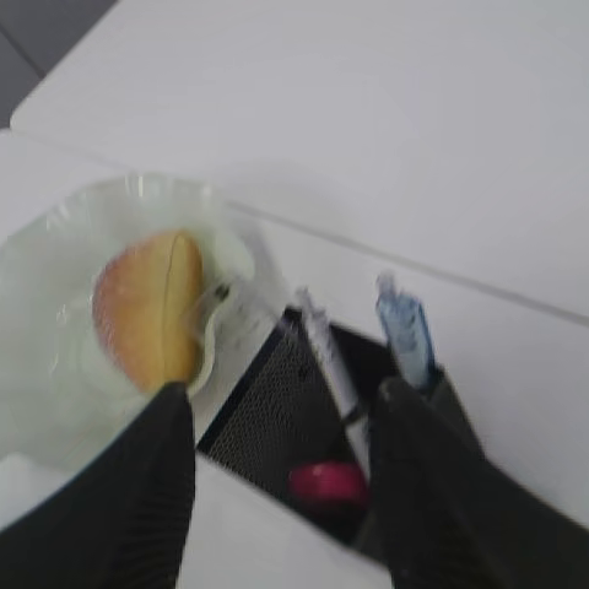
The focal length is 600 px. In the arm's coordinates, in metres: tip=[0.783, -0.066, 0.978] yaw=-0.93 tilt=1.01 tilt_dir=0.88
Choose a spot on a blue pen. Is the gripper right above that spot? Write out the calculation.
Blue pen: pixel (404, 329)
Where the gripper would land: (428, 526)
Offset right in the picture ≈ 0.018 m, ignoring height (the point only appears left of the landing spot because of the viewpoint)
Offset up in the picture ≈ 0.040 m
Picture right, in the arm's axes = (cos(yaw), sin(yaw)) = (cos(-0.93), sin(-0.93)) = (0.598, -0.802)
Picture up, in the arm's axes = (-sin(yaw), cos(yaw)) = (0.802, 0.598)
Move = offset right * picture right + offset up * picture up = 0.018 * (0.598, -0.802) + 0.040 * (0.802, 0.598) = (0.043, 0.009) m
Goal = tip + move = (0.783, -0.066) + (0.043, 0.009) = (0.826, -0.057) m
Length of the move = sqrt(0.043^2 + 0.009^2) = 0.044 m
Lined up (within 0.02 m)? 0.044 >= 0.02, so no
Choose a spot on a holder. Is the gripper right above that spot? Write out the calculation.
Holder: pixel (295, 417)
Where the gripper would land: (428, 526)
Offset right in the picture ≈ -0.047 m
Offset up in the picture ≈ 0.042 m
Picture right, in the arm's axes = (cos(yaw), sin(yaw)) = (cos(-0.93), sin(-0.93)) = (0.598, -0.802)
Picture up, in the arm's axes = (-sin(yaw), cos(yaw)) = (0.802, 0.598)
Move = offset right * picture right + offset up * picture up = -0.047 * (0.598, -0.802) + 0.042 * (0.802, 0.598) = (0.006, 0.063) m
Goal = tip + move = (0.783, -0.066) + (0.006, 0.063) = (0.789, -0.003) m
Length of the move = sqrt(0.006^2 + 0.063^2) = 0.063 m
Lined up (within 0.02 m)? 0.063 >= 0.02, so no
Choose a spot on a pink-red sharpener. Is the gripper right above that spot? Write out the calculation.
Pink-red sharpener: pixel (330, 481)
Where the gripper would land: (428, 526)
Offset right in the picture ≈ -0.034 m
Offset up in the picture ≈ 0.016 m
Picture right, in the arm's axes = (cos(yaw), sin(yaw)) = (cos(-0.93), sin(-0.93)) = (0.598, -0.802)
Picture up, in the arm's axes = (-sin(yaw), cos(yaw)) = (0.802, 0.598)
Move = offset right * picture right + offset up * picture up = -0.034 * (0.598, -0.802) + 0.016 * (0.802, 0.598) = (-0.007, 0.037) m
Goal = tip + move = (0.783, -0.066) + (-0.007, 0.037) = (0.776, -0.029) m
Length of the move = sqrt((-0.007)^2 + 0.037^2) = 0.038 m
Lined up (within 0.02 m)? 0.038 >= 0.02, so no
